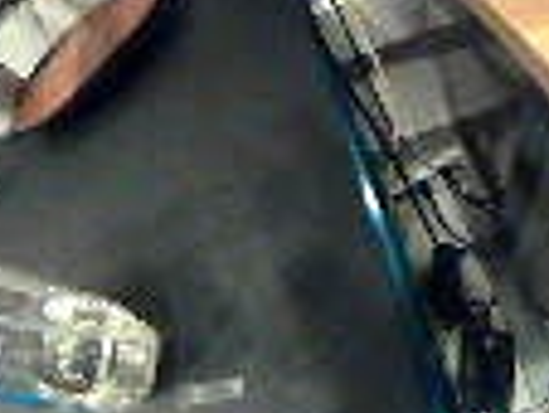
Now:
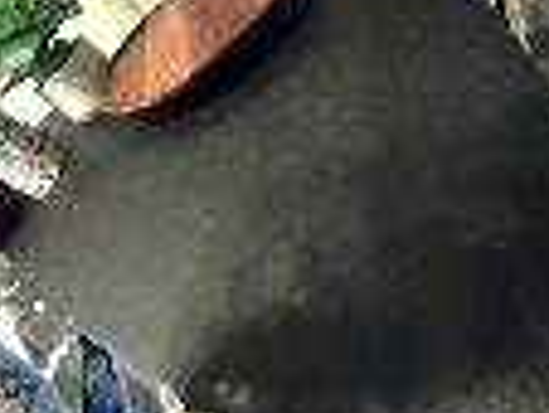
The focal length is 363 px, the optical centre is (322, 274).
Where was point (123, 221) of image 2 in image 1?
[29, 218]
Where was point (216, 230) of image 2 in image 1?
[87, 216]
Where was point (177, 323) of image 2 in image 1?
hidden
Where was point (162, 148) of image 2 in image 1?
[66, 155]
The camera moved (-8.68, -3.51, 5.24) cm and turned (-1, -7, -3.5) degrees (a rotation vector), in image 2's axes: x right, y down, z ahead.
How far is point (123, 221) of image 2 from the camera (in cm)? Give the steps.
Match in image 1: (29, 218)
Lens distortion: too large to triangulate
Depth by eye ≈ 29.1 cm
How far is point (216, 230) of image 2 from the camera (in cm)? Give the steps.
Match in image 1: (87, 216)
Lens distortion: too large to triangulate
Depth by eye ≈ 23.6 cm
